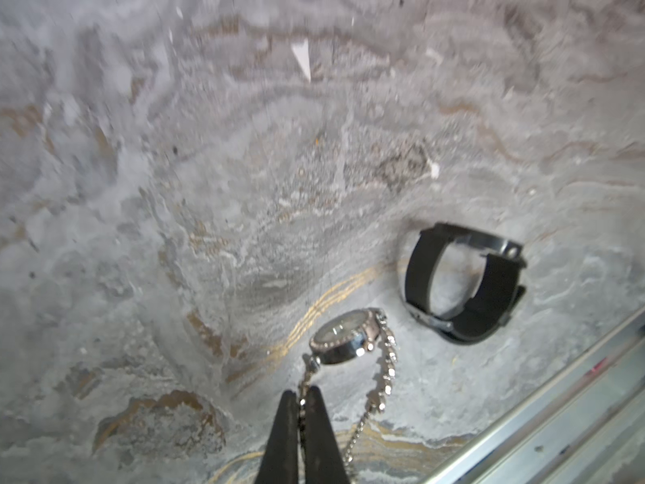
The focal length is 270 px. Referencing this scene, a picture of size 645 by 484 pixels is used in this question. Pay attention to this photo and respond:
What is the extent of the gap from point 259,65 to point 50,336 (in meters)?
0.146

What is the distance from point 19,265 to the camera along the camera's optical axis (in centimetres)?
10.0

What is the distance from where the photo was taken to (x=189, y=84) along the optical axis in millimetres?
125

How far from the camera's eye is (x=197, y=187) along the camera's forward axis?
0.403ft

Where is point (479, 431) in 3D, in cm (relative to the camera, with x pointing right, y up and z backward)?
(9.0, -10.2, -16.0)

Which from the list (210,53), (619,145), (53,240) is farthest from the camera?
(619,145)

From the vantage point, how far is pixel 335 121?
146 mm

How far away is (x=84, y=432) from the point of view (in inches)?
4.04

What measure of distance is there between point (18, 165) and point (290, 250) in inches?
4.61

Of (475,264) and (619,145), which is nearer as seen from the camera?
(475,264)

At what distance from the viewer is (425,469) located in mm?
148

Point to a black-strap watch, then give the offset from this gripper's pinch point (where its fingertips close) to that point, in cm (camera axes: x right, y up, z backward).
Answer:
(465, 285), offset (8.9, 2.8, -7.0)

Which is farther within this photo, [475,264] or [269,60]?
[475,264]

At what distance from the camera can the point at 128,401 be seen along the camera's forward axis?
0.108 m

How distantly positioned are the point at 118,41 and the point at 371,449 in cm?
22.0

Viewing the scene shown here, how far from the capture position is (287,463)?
6.1 centimetres

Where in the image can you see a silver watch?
(343, 338)

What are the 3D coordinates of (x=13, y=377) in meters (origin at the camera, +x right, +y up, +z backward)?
(-0.121, -0.050, -0.097)

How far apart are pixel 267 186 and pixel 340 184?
0.039 metres
